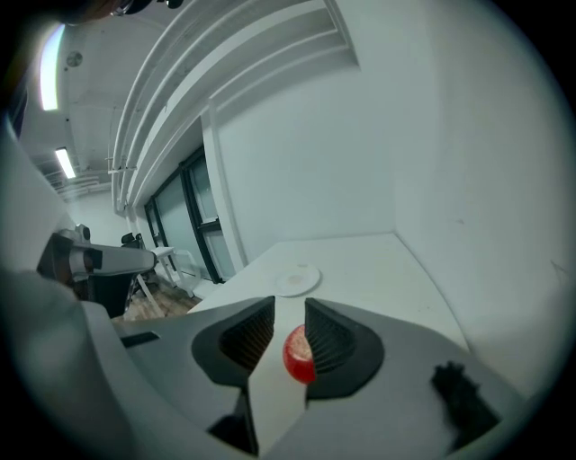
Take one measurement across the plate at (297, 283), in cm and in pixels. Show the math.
Actual span ~ 13.9 cm
Edge pixels: (275, 289), (319, 271)
Span in the image = sqrt((319 - 275)**2 + (289 - 271)**2) = 48 px
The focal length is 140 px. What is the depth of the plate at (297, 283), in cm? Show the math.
Distance = focal length * actual span / span in the image = 140 * 13.9 / 48 = 40.5 cm
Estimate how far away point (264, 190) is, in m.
0.756
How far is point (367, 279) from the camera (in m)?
0.318
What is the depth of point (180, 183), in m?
1.589
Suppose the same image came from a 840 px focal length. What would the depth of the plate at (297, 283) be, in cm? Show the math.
Distance = focal length * actual span / span in the image = 840 * 13.9 / 48 = 243.2 cm
